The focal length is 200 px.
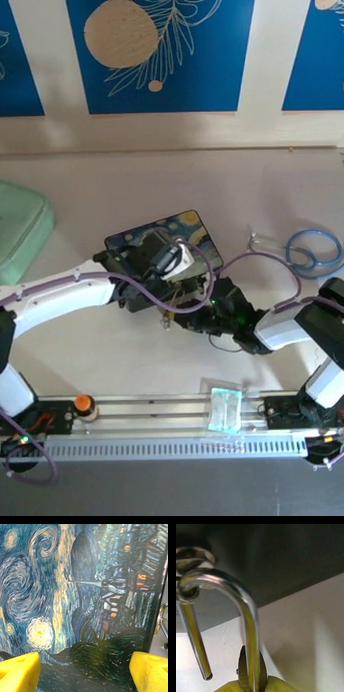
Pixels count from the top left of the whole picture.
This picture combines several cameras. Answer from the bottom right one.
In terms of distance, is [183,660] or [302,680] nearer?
[302,680]

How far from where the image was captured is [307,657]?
0.088m

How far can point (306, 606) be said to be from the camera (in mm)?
91

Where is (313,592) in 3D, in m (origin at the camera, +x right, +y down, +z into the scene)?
(0.023, -0.007, 0.089)

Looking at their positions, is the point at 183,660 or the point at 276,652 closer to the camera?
the point at 276,652

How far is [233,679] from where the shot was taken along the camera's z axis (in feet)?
0.428

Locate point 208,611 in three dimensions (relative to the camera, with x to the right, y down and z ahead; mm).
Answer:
(-29, 2, 110)

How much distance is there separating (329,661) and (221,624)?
0.284 ft

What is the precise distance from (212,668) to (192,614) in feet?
0.318

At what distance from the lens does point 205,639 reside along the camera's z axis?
163 mm

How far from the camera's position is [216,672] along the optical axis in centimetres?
14.7

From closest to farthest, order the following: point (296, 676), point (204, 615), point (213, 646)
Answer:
point (296, 676)
point (204, 615)
point (213, 646)

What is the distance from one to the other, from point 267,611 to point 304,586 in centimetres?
2.9

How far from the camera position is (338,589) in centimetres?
8.0

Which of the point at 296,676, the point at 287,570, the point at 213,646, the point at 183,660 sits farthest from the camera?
the point at 183,660

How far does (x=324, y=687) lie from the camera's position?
0.081 metres

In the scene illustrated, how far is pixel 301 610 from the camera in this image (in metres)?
0.093

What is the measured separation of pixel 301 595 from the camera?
3.67 inches

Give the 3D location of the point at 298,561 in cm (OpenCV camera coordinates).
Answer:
(1.3, -1.5, 6.7)

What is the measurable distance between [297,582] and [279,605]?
22 mm

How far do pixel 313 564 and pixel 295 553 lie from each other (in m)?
0.011

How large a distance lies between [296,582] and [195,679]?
0.462 feet

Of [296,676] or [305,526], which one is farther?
[296,676]
